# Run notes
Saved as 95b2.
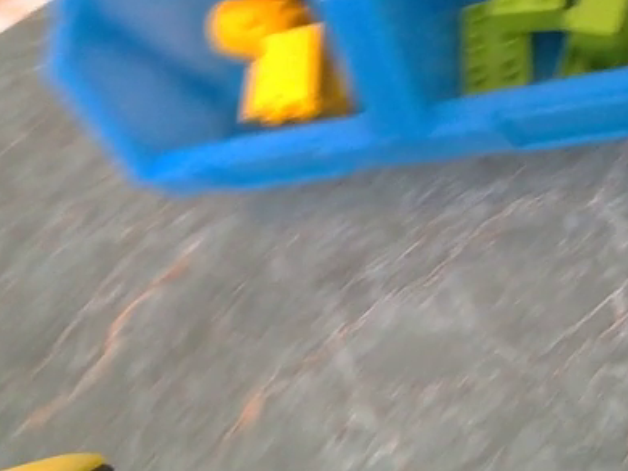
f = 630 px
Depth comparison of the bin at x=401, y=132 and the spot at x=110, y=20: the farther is the spot at x=110, y=20.
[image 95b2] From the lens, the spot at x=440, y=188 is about 312 mm away.
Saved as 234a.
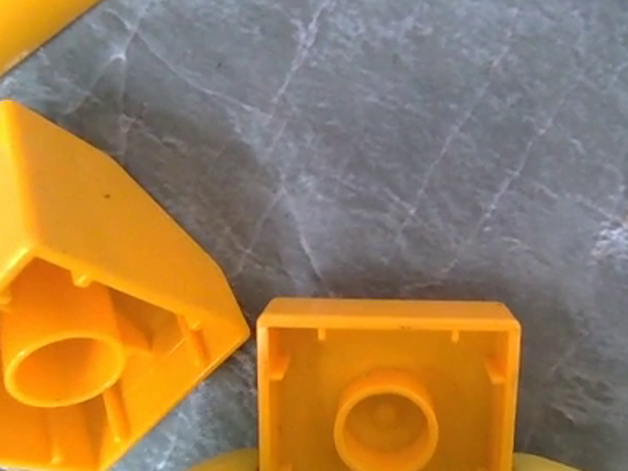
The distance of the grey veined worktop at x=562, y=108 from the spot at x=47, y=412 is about 81 mm.
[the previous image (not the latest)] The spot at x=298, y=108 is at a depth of 299 mm.
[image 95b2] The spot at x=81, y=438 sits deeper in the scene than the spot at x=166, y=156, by 70 mm.
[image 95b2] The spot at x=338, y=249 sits 335 mm from the camera.
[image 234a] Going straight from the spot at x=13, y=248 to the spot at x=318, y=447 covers 45 mm.
